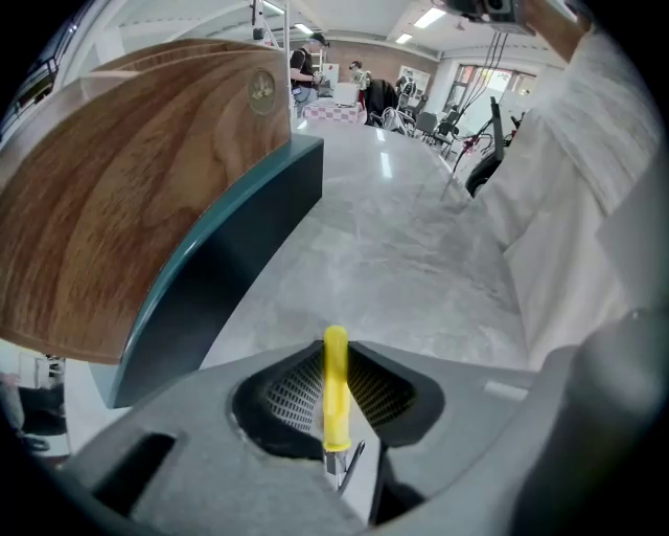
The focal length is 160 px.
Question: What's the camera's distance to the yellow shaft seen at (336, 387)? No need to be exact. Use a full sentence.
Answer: The estimated depth of the yellow shaft seen at (336, 387) from the camera is 9 centimetres.

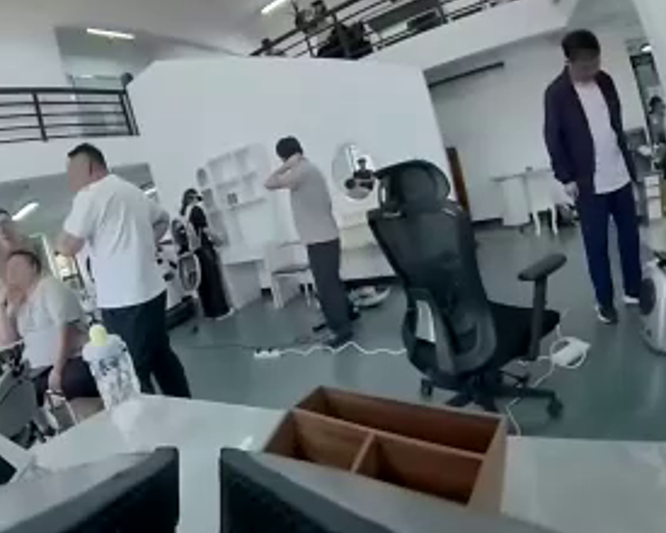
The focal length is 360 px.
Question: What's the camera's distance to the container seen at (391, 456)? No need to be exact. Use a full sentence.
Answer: The estimated depth of the container seen at (391, 456) from the camera is 30 centimetres.

